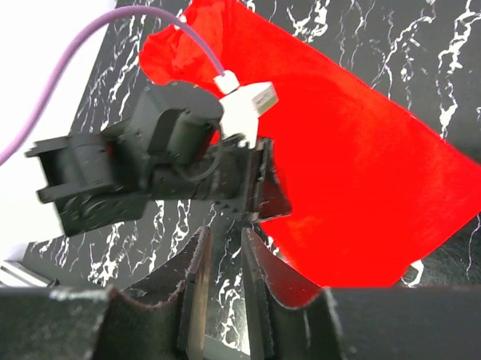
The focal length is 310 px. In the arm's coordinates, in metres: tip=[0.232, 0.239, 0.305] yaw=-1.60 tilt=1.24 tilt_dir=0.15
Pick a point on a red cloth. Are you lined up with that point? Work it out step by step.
Red cloth: pixel (379, 191)
Going straight down, the gripper lands at: (334, 275)
Gap right in the image ≈ 0.066 m
Gap up in the image ≈ 0.102 m
Image right, in the arm's axes = (cos(yaw), sin(yaw)) = (cos(-1.60), sin(-1.60)) = (-0.029, -1.000)
Image up, in the arm's axes = (-sin(yaw), cos(yaw)) = (1.000, -0.029)
Move = gap right * image right + gap up * image up = 0.066 * (-0.029, -1.000) + 0.102 * (1.000, -0.029) = (0.100, -0.069) m
New position = tip + move = (0.232, 0.239) + (0.100, -0.069) = (0.332, 0.170) m
Distance to move = sqrt(0.100^2 + (-0.069)^2) = 0.121 m
Lined up (within 0.02 m)? 0.121 >= 0.02, so no
